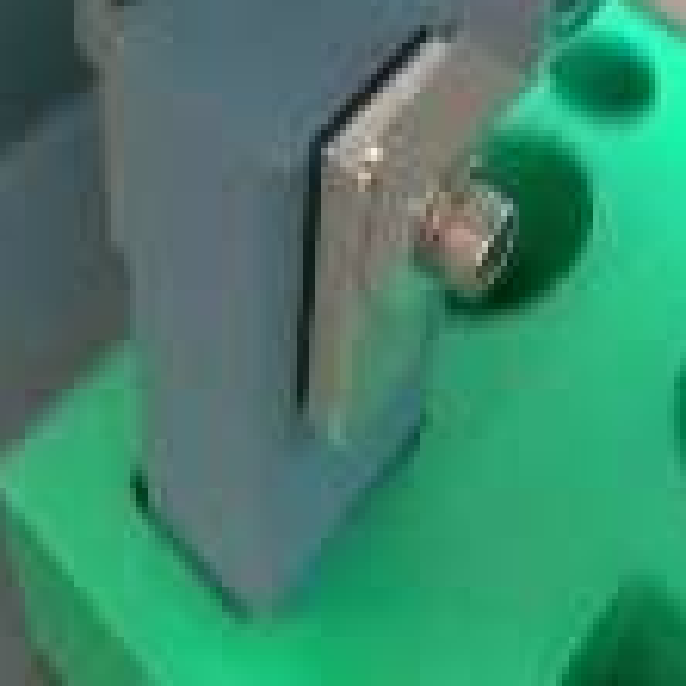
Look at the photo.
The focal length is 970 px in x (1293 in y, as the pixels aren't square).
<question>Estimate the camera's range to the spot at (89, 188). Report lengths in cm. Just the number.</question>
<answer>29.5</answer>
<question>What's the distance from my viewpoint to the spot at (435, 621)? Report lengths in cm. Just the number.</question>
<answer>17.0</answer>
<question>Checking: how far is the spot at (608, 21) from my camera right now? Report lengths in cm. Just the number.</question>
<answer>27.0</answer>
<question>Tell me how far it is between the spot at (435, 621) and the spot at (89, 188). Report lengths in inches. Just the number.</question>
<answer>6.8</answer>
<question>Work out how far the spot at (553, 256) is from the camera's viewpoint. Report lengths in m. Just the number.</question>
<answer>0.254</answer>
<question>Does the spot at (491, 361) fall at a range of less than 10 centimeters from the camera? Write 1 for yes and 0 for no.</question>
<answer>0</answer>
